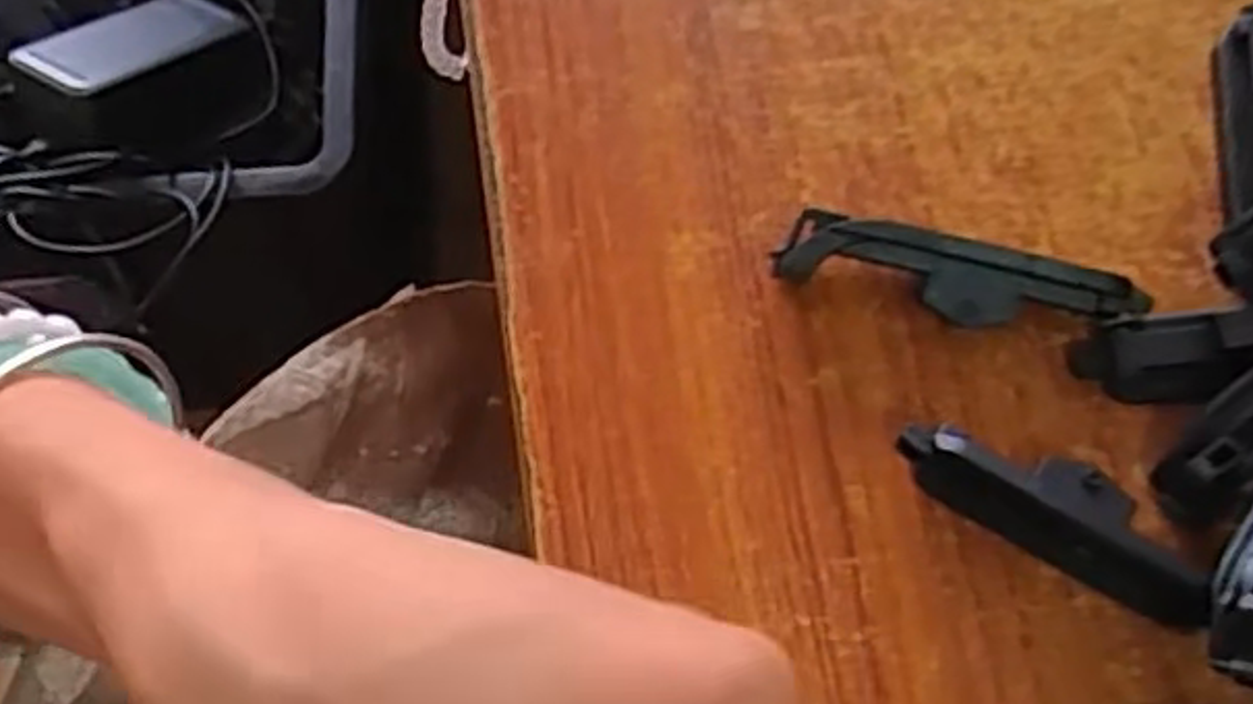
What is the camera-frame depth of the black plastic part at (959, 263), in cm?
25.9
